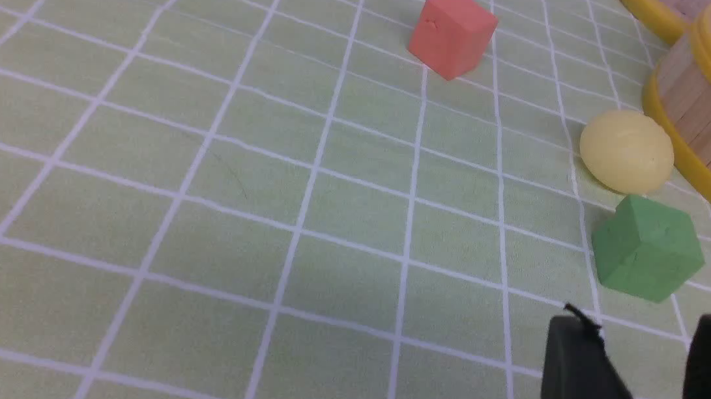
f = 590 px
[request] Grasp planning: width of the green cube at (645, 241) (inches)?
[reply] 2.0 in
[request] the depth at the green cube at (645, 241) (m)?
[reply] 0.268 m
